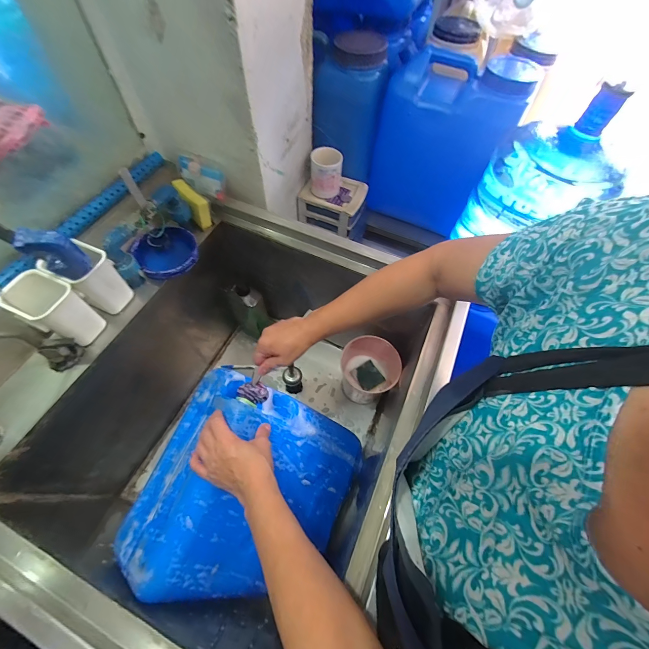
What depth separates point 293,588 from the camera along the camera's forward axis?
0.941ft

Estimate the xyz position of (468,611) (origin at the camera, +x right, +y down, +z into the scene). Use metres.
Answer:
(0.083, 0.166, 0.177)

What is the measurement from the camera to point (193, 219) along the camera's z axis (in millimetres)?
665

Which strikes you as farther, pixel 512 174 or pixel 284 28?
pixel 512 174

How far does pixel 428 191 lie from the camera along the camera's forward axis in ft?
3.093

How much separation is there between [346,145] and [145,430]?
3.116 ft

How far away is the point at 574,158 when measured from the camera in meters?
0.634

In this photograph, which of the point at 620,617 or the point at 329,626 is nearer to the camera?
the point at 620,617

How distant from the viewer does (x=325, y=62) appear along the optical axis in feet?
2.287

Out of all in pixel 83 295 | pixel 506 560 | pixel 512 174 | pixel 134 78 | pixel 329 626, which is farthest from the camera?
pixel 512 174

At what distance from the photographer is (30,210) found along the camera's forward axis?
1.653ft

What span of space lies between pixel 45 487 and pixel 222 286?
53.5 centimetres

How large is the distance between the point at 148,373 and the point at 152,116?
1.983 feet

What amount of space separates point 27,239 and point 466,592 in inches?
22.97

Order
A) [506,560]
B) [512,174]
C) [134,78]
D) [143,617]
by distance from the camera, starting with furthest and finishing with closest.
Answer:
[512,174] → [134,78] → [143,617] → [506,560]

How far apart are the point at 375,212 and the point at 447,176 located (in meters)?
0.240

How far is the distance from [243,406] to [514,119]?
88.7 centimetres

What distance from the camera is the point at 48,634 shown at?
1.125 feet

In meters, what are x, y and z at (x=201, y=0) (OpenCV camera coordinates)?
(-0.171, -0.452, 0.426)

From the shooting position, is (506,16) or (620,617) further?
(506,16)

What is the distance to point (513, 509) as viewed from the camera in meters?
0.192

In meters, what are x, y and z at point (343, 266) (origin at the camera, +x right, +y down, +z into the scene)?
(0.041, -0.124, 0.650)

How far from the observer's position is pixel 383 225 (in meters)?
1.060
